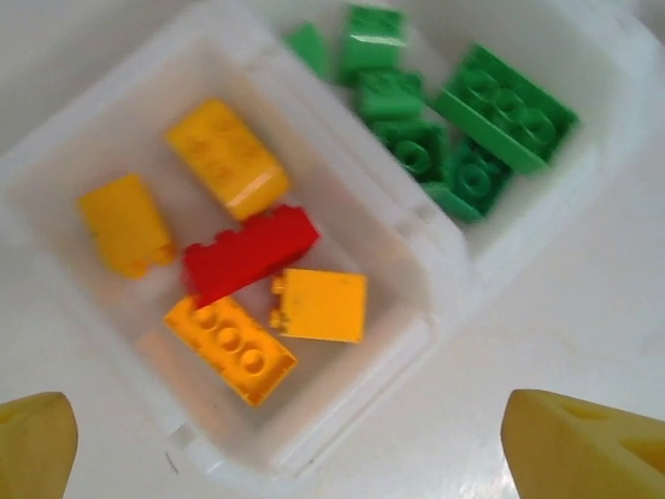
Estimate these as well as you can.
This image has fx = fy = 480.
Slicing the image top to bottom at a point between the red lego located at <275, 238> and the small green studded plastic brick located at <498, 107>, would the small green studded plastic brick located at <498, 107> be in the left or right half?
right
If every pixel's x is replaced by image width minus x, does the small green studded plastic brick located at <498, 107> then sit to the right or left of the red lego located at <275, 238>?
left
